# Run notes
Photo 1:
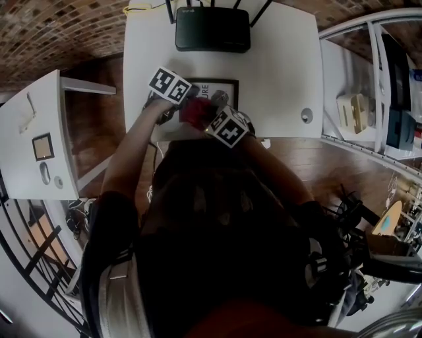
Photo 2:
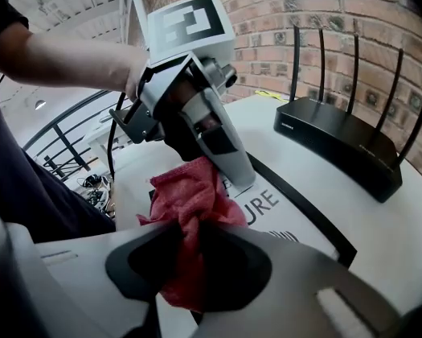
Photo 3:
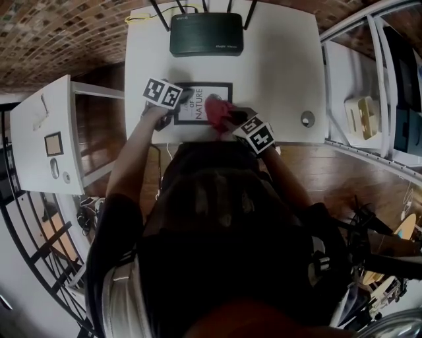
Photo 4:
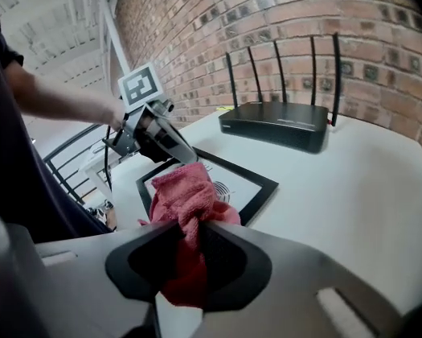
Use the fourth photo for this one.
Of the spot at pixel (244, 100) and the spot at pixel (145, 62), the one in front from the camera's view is the spot at pixel (244, 100).
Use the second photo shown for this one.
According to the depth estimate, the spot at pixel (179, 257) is 9.4 centimeters from the camera.
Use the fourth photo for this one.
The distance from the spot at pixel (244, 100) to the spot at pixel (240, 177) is 49.2 centimeters.
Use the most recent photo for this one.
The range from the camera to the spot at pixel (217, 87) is 57.4 centimeters.
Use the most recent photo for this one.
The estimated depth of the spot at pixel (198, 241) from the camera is 10.1 centimeters.
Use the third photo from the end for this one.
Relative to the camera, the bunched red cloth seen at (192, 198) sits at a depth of 10.6 centimeters.
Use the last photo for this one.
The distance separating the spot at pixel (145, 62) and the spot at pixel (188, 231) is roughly 149.8 centimeters.
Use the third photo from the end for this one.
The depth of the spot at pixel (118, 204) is 15.2 centimeters.
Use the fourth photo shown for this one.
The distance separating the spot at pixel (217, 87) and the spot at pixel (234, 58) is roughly 18.3 centimeters.
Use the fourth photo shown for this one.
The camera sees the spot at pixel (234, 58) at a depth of 41.1 centimeters.
